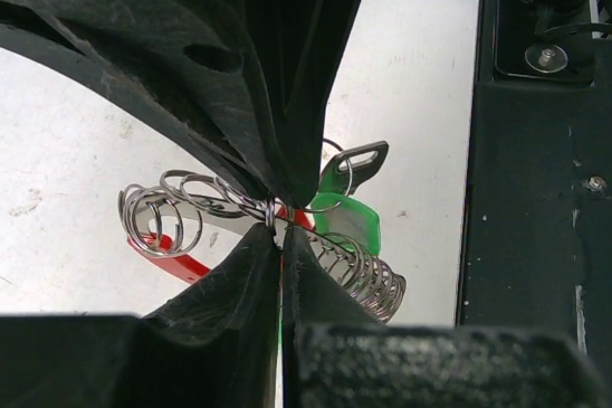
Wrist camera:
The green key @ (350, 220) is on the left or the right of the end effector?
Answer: right
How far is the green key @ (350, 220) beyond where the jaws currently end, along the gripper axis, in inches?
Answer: 0.3
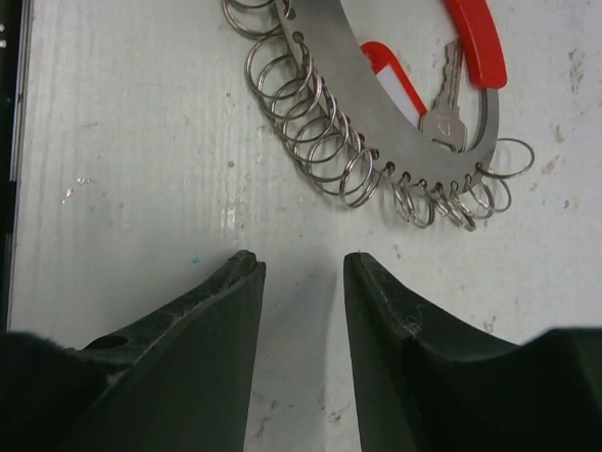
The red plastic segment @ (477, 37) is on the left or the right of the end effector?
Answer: right
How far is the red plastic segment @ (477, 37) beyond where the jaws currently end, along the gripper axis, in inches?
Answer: 3.5
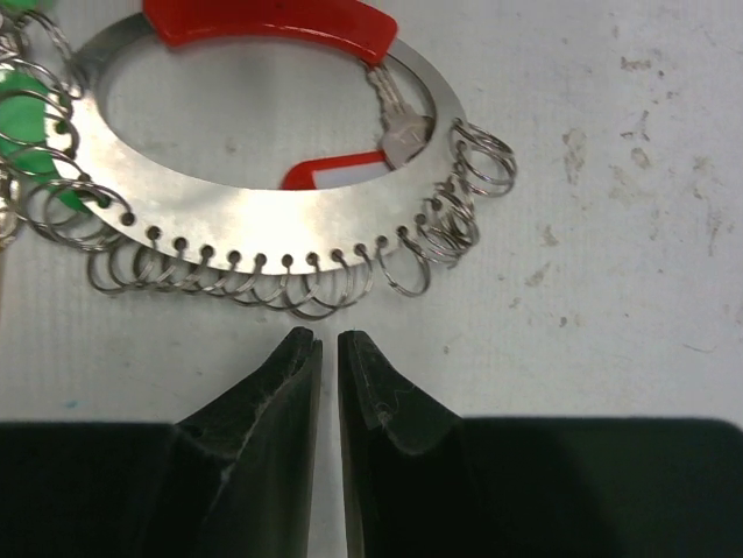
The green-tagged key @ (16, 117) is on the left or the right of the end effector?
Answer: left
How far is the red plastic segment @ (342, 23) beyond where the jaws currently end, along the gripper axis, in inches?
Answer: 3.6
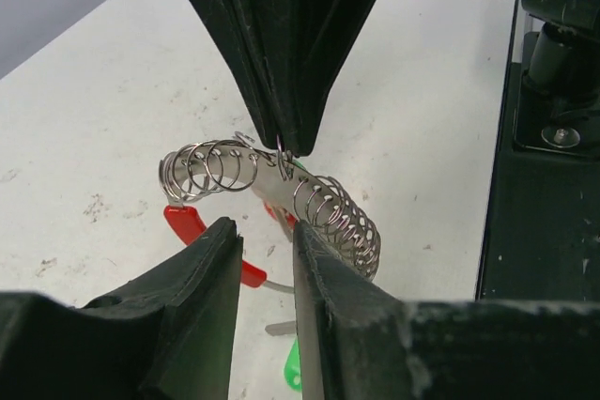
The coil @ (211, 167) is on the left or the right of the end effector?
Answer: left
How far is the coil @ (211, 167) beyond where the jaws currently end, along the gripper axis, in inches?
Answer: 1.0
